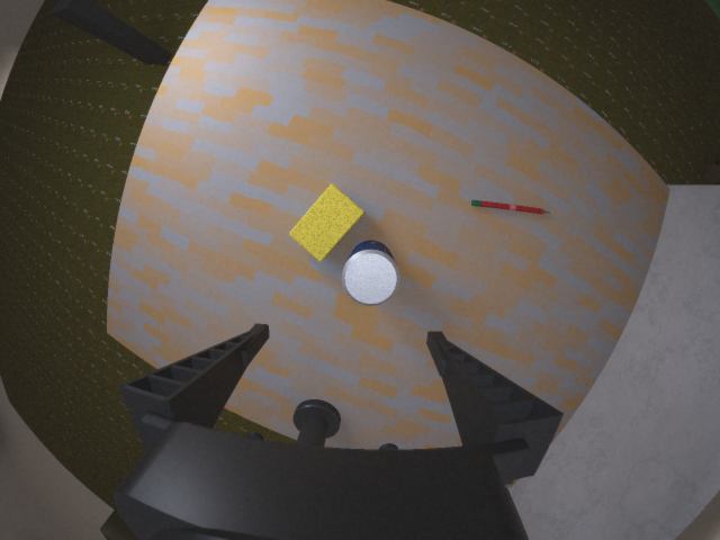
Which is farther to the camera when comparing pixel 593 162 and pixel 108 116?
pixel 108 116

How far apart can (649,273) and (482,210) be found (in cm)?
46.2

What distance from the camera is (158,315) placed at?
483 mm

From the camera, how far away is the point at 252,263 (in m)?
0.454

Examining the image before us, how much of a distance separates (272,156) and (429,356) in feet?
1.364

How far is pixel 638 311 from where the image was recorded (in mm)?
423

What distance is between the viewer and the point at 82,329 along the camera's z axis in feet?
4.238

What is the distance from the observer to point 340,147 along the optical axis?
413mm

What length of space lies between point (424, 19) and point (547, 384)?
0.726 m

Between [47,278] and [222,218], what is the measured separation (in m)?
2.221

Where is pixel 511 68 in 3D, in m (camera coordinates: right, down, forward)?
(0.261, -0.348, 0.369)

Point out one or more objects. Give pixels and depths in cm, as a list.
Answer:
- sponge (326, 223): 39.8 cm
- pencil (507, 207): 41.0 cm
- can (370, 273): 32.4 cm

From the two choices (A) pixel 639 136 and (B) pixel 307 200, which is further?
(A) pixel 639 136

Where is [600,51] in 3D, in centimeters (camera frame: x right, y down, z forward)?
(129.1, -117.6, 85.1)

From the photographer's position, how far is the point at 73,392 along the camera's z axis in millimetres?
1439

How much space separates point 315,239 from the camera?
40.3cm

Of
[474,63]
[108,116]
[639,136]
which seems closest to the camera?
[474,63]

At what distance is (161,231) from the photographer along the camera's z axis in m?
0.450
